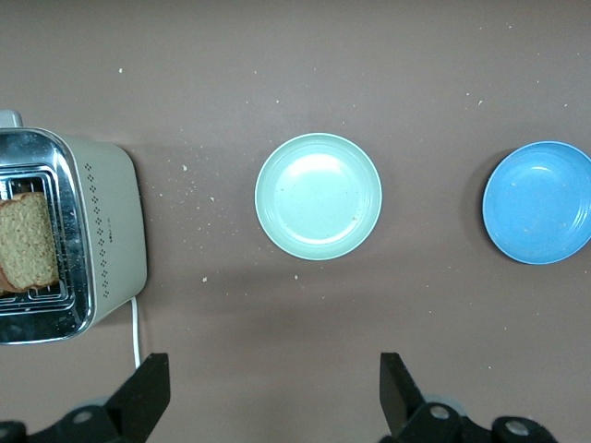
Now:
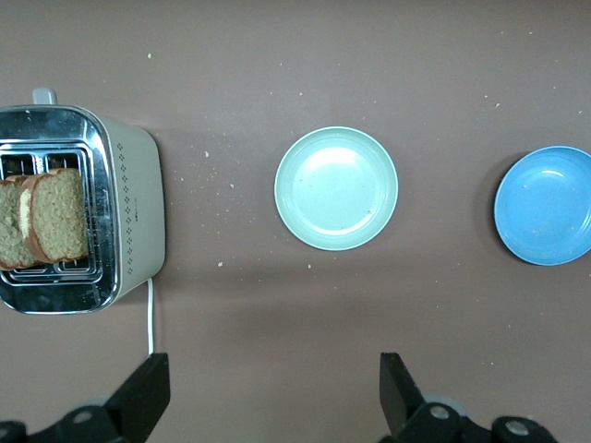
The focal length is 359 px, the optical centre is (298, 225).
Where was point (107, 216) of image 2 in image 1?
[76, 240]
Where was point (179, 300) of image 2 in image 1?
[165, 318]
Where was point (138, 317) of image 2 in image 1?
[123, 338]
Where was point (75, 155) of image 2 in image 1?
[40, 178]
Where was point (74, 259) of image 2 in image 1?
[46, 285]
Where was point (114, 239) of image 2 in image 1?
[85, 263]
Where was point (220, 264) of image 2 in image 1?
[204, 279]
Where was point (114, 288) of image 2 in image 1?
[88, 313]
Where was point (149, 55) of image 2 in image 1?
[120, 70]
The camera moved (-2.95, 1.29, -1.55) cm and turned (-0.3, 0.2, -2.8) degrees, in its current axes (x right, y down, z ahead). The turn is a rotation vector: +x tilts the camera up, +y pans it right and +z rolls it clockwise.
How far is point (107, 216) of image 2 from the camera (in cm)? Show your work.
Same point in image 1: (76, 240)
Lens distortion: small
With the camera's turn undone = (76, 240) rotated by (0.3, -0.2, 2.8) degrees = (74, 227)
Shift in x = 74 - 107 = -33 px
Pixels from centre = 74 - 298 = -224 px
Depth = (focal length * move right - pixels from centre * move ahead) / shift = (359 * (-2.95) - (-224) * (-1.55)) / (-33) = (-1059.05 - 347.2) / (-33) = -1406.25 / (-33) = 42.6 cm
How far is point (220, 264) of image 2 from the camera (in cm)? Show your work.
Same point in image 1: (204, 279)
Lens distortion: small
With the camera's turn undone = (204, 279) rotated by (0.3, -0.2, 2.8) degrees = (200, 272)
Shift in x = 200 - 220 = -20 px
Pixels from centre = 200 - 298 = -98 px
Depth = (focal length * move right - pixels from centre * move ahead) / shift = (359 * (-2.95) - (-98) * (-1.55)) / (-20) = (-1059.05 - 151.9) / (-20) = -1210.95 / (-20) = 60.5 cm
